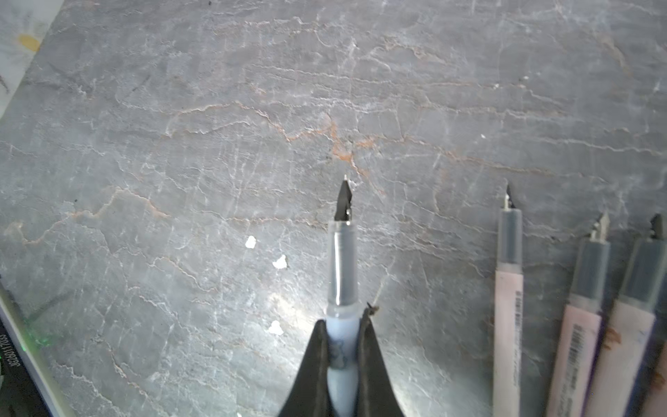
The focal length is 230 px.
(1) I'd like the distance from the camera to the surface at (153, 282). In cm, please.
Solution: Approx. 20.0 centimetres
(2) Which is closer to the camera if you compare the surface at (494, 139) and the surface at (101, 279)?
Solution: The surface at (494, 139)
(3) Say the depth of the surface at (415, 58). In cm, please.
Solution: Approx. 16.5 centimetres
